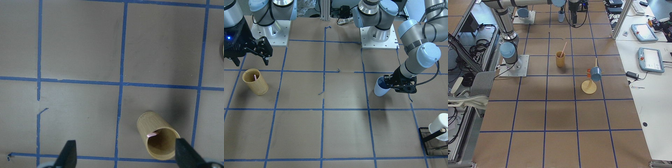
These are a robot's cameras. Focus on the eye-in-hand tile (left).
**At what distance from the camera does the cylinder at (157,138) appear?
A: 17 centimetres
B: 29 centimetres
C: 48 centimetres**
C

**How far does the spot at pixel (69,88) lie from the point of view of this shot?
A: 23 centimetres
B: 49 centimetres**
B

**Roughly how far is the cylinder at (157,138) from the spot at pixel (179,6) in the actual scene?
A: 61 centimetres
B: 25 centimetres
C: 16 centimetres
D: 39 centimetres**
D

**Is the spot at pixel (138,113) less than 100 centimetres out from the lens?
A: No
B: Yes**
B

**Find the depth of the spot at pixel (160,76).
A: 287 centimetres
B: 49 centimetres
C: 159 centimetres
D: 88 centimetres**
B

